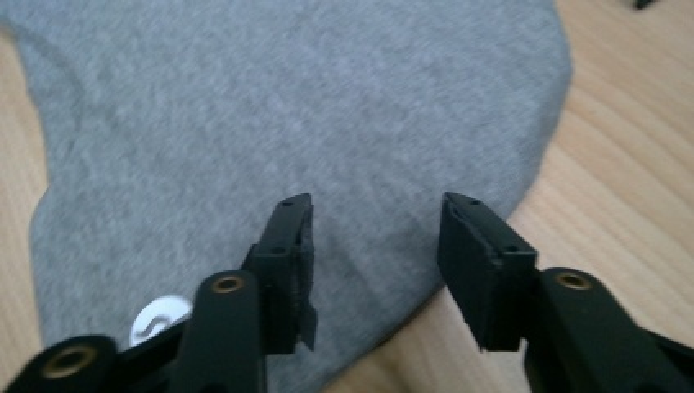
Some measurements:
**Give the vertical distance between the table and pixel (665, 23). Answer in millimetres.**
0 mm

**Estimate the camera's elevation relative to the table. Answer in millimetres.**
114 mm

